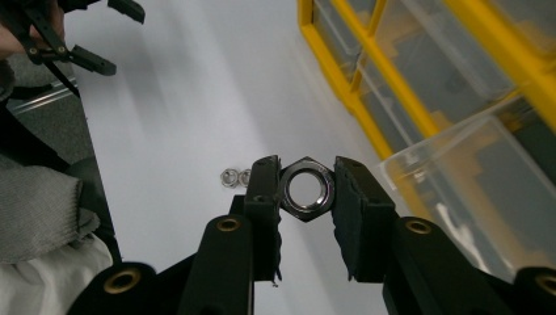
Distance of pixel (333, 150) relative to pixel (152, 121), in centimetres?
25 centimetres

distance from pixel (264, 263) to pixel (99, 200), in centimetres?
44 centimetres

Give the depth of pixel (99, 200) relative to the camera. Answer in centimetres.
43 centimetres

I need to know which is nearer the camera, pixel (333, 150) or pixel (517, 221).
pixel (517, 221)

camera to pixel (152, 121) distance pls
Answer in centimetres.
39 centimetres

Is pixel (154, 155) more distant from the camera than 20 centimetres? True or false?
true

